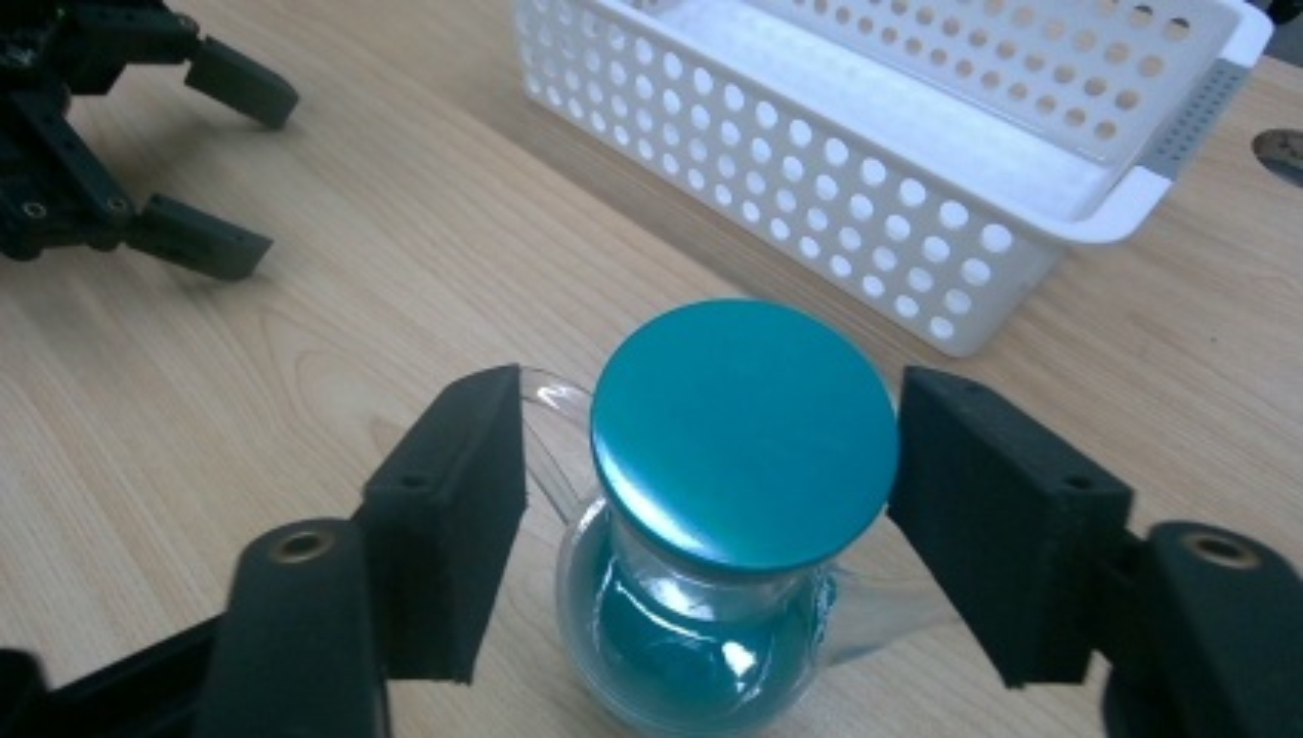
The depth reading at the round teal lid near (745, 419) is 0.094 meters.
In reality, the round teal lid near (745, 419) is 0.039 meters wide.
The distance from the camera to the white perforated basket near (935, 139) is 0.315 meters.
